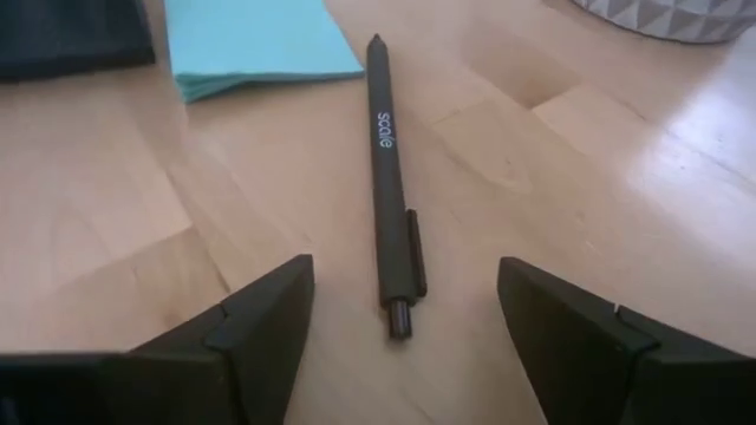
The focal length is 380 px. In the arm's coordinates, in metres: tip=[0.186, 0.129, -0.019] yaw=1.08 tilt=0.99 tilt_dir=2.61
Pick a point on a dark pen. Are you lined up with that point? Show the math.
Dark pen: at (390, 177)
Where the gripper would land if lowered straight down: (413, 276)
Error right in the picture ≈ -0.006 m
Error up in the picture ≈ 0.033 m
Picture right, in the arm's axes = (cos(yaw), sin(yaw)) = (cos(1.08), sin(1.08)) = (0.471, 0.882)
Picture up, in the arm's axes = (-sin(yaw), cos(yaw)) = (-0.882, 0.471)
Move = error right × picture right + error up × picture up = -0.006 × (0.471, 0.882) + 0.033 × (-0.882, 0.471) = (-0.032, 0.010) m
Goal = tip + move = (0.186, 0.129) + (-0.032, 0.010) = (0.154, 0.139) m
Length of the move = √((-0.032)² + 0.010²) = 0.034 m
Lined up (within 0.02 m)? 0.034 ≥ 0.02, so no
